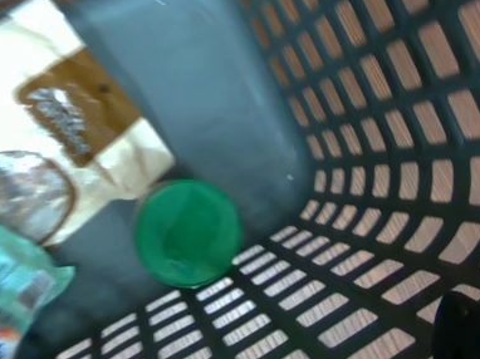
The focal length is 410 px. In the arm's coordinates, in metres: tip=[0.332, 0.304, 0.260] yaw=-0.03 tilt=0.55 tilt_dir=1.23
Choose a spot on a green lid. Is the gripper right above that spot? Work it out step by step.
Green lid: at (189, 237)
Spot straight below the gripper: (145, 242)
Error right in the picture ≈ 0.026 m
Error up in the picture ≈ 0.003 m
Picture right, in the arm's axes = (cos(yaw), sin(yaw)) = (cos(-0.03), sin(-0.03)) = (1.000, -0.030)
Picture up, in the arm's axes = (-sin(yaw), cos(yaw)) = (0.030, 1.000)
Move = error right · picture right + error up · picture up = 0.026 · (1.000, -0.030) + 0.003 · (0.030, 1.000) = (0.026, 0.002) m
Goal = tip + move = (0.332, 0.304) + (0.026, 0.002) = (0.358, 0.306) m
Length of the move = √(0.026² + 0.002²) = 0.026 m
Lined up (within 0.02 m)? 0.026 ≥ 0.02, so no
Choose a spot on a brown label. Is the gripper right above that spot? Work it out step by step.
Brown label: at (72, 97)
Spot straight below the gripper: (145, 242)
Error right in the picture ≈ -0.051 m
Error up in the picture ≈ 0.099 m
Picture right, in the arm's axes = (cos(yaw), sin(yaw)) = (cos(-0.03), sin(-0.03)) = (1.000, -0.030)
Picture up, in the arm's axes = (-sin(yaw), cos(yaw)) = (0.030, 1.000)
Move = error right · picture right + error up · picture up = -0.051 · (1.000, -0.030) + 0.099 · (0.030, 1.000) = (-0.048, 0.101) m
Goal = tip + move = (0.332, 0.304) + (-0.048, 0.101) = (0.284, 0.405) m
Length of the move = √((-0.048)² + 0.101²) = 0.112 m
Lined up (within 0.02 m)? 0.112 ≥ 0.02, so no
